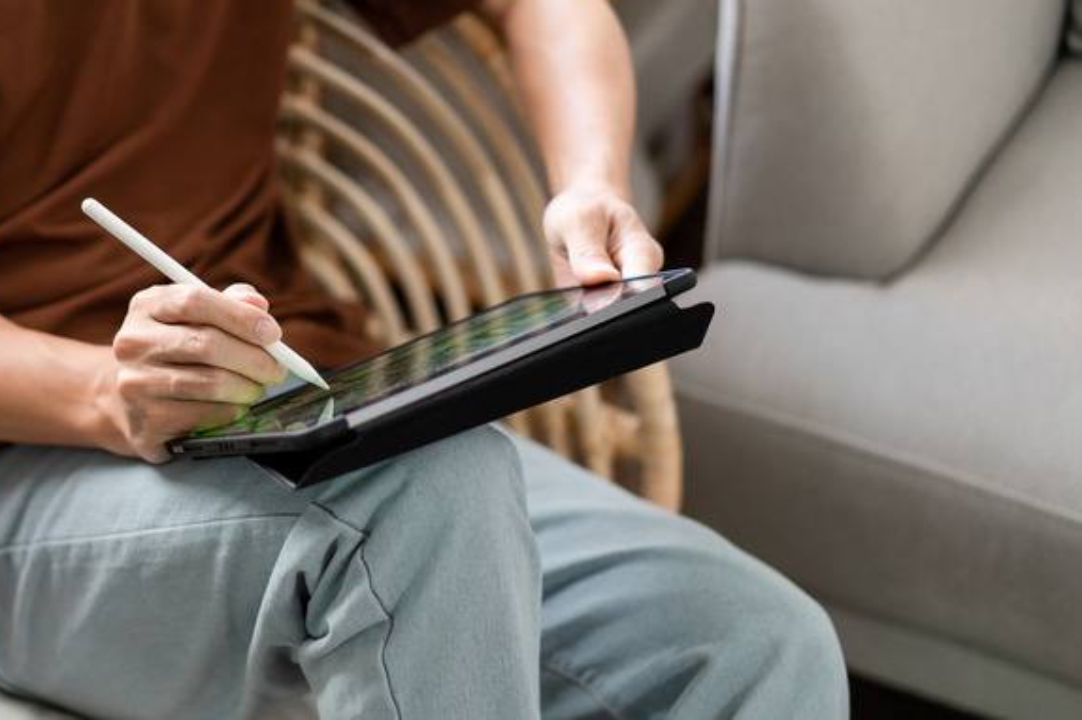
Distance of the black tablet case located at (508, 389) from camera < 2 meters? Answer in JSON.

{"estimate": true}

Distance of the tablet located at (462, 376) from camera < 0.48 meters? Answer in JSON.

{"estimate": false}

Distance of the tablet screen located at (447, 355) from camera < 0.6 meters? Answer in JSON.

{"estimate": false}

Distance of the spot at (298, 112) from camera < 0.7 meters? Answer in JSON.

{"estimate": false}

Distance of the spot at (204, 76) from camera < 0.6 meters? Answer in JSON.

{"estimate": false}

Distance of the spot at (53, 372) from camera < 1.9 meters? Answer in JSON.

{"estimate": true}

